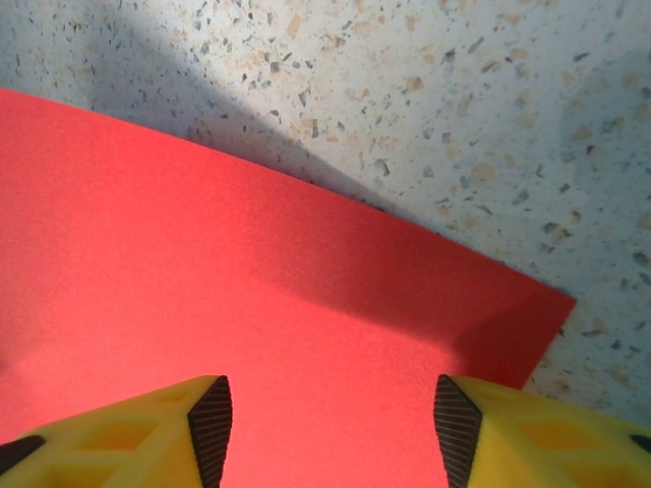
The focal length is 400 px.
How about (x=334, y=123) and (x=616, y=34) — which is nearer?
(x=616, y=34)

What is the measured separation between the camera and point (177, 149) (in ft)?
0.387

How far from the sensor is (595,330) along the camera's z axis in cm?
7.7

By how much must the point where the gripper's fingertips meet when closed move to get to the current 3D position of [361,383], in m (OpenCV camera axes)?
(0.008, 0.004, 0.019)

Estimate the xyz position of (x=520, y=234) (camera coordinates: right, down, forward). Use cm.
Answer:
(4.0, -0.3, 8.1)

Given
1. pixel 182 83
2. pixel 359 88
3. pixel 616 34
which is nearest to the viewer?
pixel 616 34

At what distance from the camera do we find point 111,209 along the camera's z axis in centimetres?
13.1

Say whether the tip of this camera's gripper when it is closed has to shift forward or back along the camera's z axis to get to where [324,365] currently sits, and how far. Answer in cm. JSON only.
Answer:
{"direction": "forward", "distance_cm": 2.4}

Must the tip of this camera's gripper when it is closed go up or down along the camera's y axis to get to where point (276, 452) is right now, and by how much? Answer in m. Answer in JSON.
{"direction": "down", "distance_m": 0.039}

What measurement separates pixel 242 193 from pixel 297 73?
0.038m

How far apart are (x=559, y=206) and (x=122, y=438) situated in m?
0.092

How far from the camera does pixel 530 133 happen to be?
0.076 m

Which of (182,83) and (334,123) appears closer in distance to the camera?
(334,123)

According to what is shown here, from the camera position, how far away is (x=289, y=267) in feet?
0.378

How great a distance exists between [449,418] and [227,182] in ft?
0.287

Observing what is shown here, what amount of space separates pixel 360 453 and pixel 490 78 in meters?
0.106

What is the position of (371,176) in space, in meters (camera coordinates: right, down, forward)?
(0.011, -0.018, 0.098)

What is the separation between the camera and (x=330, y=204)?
10.3 centimetres

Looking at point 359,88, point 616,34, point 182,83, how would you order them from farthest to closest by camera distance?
point 182,83 → point 359,88 → point 616,34

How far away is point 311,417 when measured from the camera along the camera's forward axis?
0.414ft

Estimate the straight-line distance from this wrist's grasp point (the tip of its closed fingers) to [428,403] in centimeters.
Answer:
2.7

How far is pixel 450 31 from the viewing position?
3.14 inches

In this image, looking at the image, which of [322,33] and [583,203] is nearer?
[583,203]

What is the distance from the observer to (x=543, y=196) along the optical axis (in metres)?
0.077

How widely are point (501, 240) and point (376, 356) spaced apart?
45mm

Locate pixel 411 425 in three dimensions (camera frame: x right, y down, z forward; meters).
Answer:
(0.023, 0.048, 0.107)
